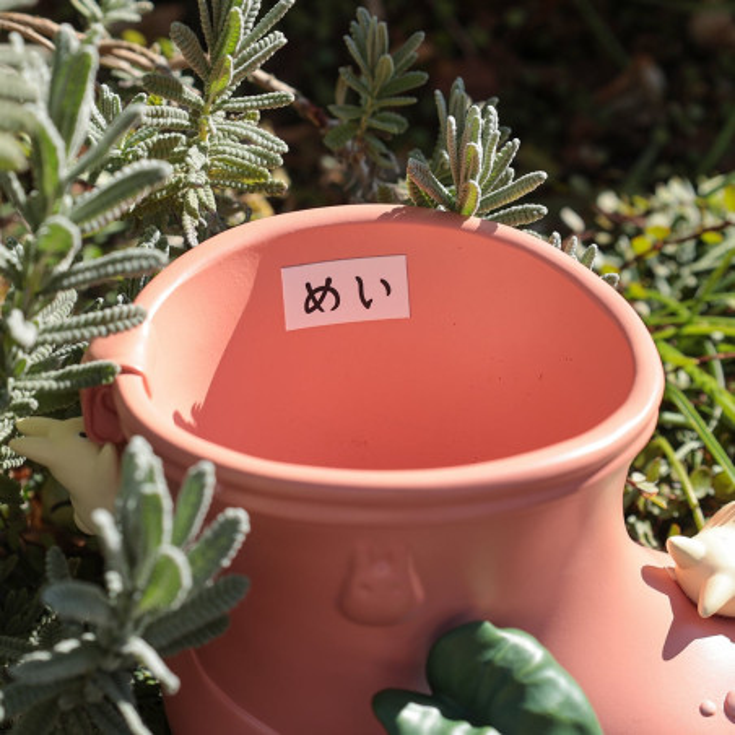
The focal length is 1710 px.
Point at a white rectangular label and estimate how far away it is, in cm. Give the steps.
Position in the image: (345, 291)
Edge pixels: (283, 298), (407, 285)
Apparent size = √((407 − 283)² + (298 − 285)²) = 125 px
True size ≈ 3.1 cm
Distance = focal length × true size ÷ apparent size = 1710 × 3.1 ÷ 125 = 42.4 cm
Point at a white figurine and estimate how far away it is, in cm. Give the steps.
Position in the image: (72, 462)
Edge pixels: (30, 418), (113, 504)
Apparent size = √((113 − 30)² + (504 − 418)²) = 120 px
True size ≈ 2.6 cm
Distance = focal length × true size ÷ apparent size = 1710 × 2.6 ÷ 120 = 37.0 cm
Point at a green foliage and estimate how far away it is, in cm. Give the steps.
Position in the image: (373, 101)
Edge pixels: (360, 199), (382, 21)
Apparent size = √((382 − 360)² + (199 − 21)²) = 179 px
True size ≈ 5.1 cm
Distance = focal length × true size ÷ apparent size = 1710 × 5.1 ÷ 179 = 48.7 cm
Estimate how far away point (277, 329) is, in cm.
42.3
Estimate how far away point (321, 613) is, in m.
0.352
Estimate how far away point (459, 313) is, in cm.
42.7
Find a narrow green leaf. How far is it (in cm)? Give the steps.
Position in the image: (72, 88)
Edge pixels: (70, 28), (70, 158)
Apparent size = 158 − 28 = 130 px
True size ≈ 2.6 cm
Distance = focal length × true size ÷ apparent size = 1710 × 2.6 ÷ 130 = 34.2 cm
